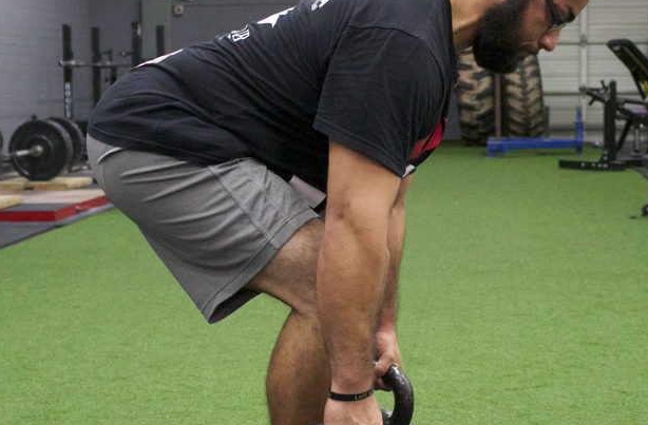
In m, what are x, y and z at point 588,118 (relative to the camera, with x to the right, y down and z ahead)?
(2.67, -0.95, 12.69)

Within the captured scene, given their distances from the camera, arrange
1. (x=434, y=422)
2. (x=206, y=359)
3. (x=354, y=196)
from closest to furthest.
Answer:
(x=354, y=196) < (x=434, y=422) < (x=206, y=359)

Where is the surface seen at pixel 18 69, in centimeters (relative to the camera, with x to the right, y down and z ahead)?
(-245, -115, 1016)

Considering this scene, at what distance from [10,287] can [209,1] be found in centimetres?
855

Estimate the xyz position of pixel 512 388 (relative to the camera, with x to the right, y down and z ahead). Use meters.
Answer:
(0.41, 0.38, 2.71)

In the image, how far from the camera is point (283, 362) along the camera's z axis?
5.38ft

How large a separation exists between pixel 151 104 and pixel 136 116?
2cm

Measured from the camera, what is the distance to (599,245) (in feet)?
16.8

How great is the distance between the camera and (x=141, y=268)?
4.70m

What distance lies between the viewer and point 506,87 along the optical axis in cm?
1131

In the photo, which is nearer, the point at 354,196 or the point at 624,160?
the point at 354,196

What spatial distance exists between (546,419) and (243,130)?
1.10 metres

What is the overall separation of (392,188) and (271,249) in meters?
0.25

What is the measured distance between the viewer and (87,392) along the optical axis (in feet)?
8.99

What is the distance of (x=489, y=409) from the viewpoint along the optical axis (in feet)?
8.32

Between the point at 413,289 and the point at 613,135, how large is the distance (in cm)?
521

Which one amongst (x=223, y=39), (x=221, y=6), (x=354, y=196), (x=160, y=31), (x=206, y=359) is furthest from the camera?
(x=221, y=6)

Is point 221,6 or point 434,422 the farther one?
point 221,6

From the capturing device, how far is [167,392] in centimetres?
273

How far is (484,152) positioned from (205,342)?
8340mm

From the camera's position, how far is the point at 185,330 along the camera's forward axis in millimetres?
3454

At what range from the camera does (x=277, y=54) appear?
1.61 m

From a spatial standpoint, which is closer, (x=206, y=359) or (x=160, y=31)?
(x=206, y=359)
